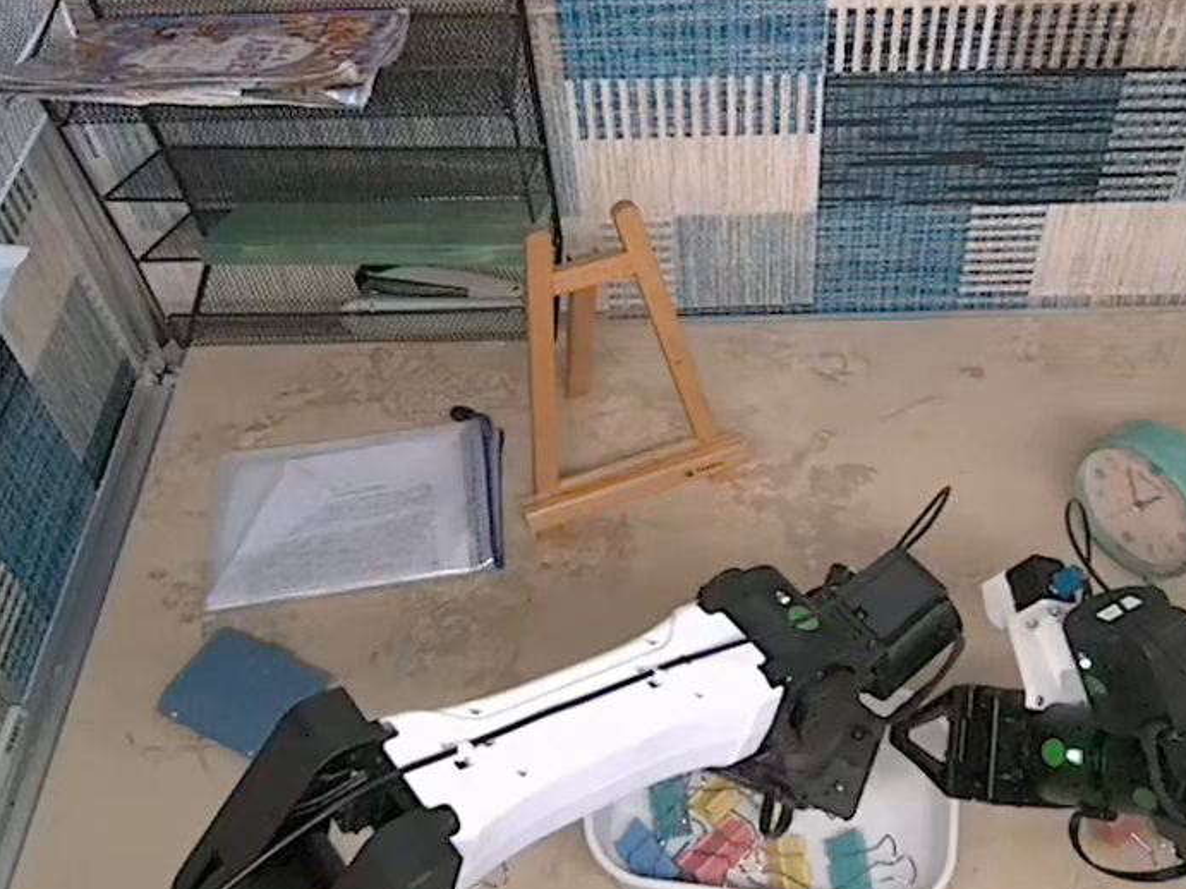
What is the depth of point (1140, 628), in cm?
65.9
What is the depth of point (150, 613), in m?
1.041
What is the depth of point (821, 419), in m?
1.161
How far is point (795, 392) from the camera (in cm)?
117.7
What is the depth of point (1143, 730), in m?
0.669
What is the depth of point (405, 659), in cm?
100.9
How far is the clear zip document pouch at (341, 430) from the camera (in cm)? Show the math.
Opposite edges: (220, 455), (462, 405)
True span ≈ 21.0 cm
Span in the image = √((462 - 220)² + (455 - 405)²) = 247 px
Focal length ≈ 1300 px
Depth = focal length × true span / span in the image = 1300 × 21.0 / 247 = 110.5 cm
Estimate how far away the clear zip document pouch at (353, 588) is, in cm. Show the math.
Opposite edges: (208, 608), (498, 568)
True span ≈ 23.2 cm
Span in the image = √((498 - 208)² + (608 - 568)²) = 293 px
Depth = focal length × true span / span in the image = 1300 × 23.2 / 293 = 102.9 cm
